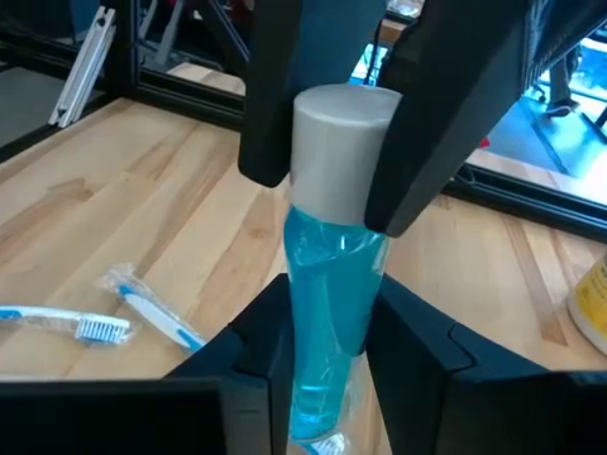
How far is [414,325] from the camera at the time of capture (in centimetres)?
7.5

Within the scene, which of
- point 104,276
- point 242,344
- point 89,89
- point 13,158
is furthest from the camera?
point 89,89

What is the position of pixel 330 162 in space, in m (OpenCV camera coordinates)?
(0.005, -0.012, 0.076)

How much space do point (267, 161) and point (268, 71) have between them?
0.018 metres

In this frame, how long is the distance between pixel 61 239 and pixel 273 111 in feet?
0.993

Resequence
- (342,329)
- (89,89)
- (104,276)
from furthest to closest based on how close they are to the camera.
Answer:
(89,89)
(104,276)
(342,329)

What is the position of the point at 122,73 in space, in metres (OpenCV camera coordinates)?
(-0.229, -0.194, 0.510)

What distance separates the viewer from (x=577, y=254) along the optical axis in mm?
463

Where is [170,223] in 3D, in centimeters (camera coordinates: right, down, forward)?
(-11.8, -0.4, 36.1)

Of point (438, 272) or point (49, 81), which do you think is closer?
point (438, 272)

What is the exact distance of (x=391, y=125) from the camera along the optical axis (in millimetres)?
69

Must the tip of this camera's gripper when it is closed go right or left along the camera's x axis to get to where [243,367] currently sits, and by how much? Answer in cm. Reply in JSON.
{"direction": "left", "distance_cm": 1.7}

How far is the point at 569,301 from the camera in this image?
385mm

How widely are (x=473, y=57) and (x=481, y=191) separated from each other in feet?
1.576

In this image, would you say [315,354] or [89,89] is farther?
[89,89]

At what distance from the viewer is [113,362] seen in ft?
0.814

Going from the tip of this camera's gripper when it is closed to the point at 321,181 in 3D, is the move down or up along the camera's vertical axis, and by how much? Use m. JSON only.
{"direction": "up", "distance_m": 0.026}

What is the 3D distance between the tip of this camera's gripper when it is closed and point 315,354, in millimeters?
20

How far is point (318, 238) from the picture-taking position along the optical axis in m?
0.084

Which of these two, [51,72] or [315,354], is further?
[51,72]

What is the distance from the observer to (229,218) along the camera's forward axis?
0.386 meters

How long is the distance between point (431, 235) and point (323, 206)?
378mm

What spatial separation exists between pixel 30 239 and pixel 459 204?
0.442 metres

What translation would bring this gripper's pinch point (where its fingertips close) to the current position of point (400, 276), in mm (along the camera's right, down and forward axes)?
(79, 27, 264)

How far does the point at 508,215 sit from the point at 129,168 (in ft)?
1.441

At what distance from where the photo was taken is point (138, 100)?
52.7 cm

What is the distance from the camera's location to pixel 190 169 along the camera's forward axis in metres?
0.434
